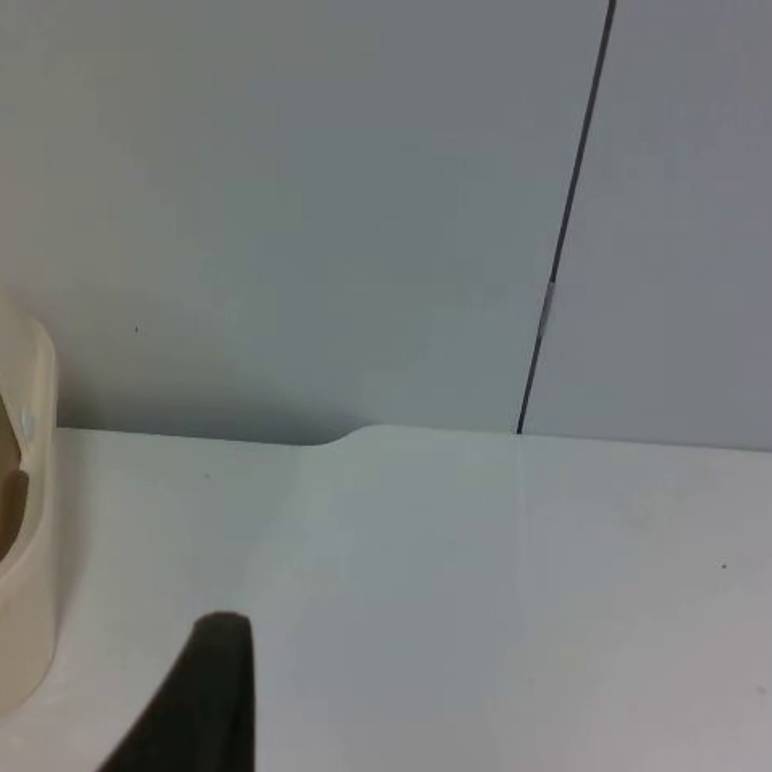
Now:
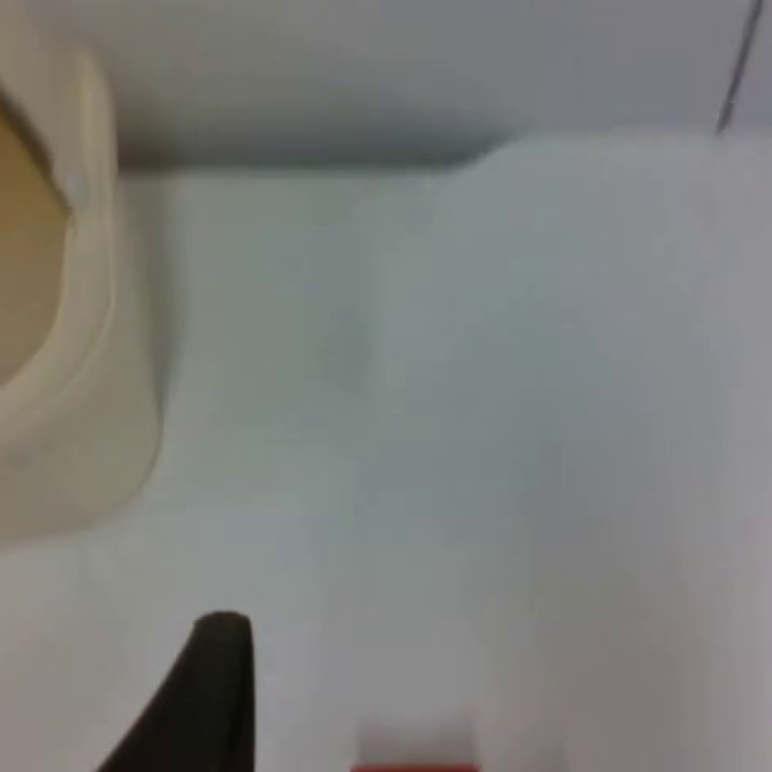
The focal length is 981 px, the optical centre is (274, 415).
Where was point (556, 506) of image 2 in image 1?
[387, 711]
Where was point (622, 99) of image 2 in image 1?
[447, 403]
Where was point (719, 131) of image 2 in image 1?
[520, 433]
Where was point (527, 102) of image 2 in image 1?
[376, 398]
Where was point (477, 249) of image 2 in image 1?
[334, 505]
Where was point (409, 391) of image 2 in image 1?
[274, 613]
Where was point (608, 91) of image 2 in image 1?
[436, 396]
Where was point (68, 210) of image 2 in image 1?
[15, 442]
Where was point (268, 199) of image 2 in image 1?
[170, 453]
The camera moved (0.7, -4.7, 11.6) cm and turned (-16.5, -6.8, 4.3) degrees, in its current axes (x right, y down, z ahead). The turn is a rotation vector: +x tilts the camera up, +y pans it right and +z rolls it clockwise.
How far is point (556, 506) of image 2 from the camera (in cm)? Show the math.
Match in image 1: (387, 711)
Lens distortion: small
Corrected for the turn = (387, 711) rotated by (16.5, 6.8, -4.3) degrees = (512, 410)
Parallax in y = 410 - 506 = -96 px
Pixels from centre = 410 - 415 = -5 px
Depth = (focal length * move down - pixels from centre * move ahead) / parallax = (981 * (-4.7) - (-5) * 11.6) / (-96) = (-4610.7 - (-58)) / (-96) = -4552.7 / (-96) = 47.4 cm
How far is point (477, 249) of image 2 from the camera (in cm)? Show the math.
Match in image 1: (334, 505)
Lens distortion: small
Corrected for the turn = (334, 505) rotated by (16.5, 6.8, -4.3) degrees = (451, 209)
Parallax in y = 209 - 249 = -40 px
Pixels from centre = 209 - 415 = -206 px
Depth = (focal length * move down - pixels from centre * move ahead) / parallax = (981 * (-4.7) - (-206) * 11.6) / (-40) = (-4610.7 - (-2389.6)) / (-40) = -2221.1 / (-40) = 55.5 cm
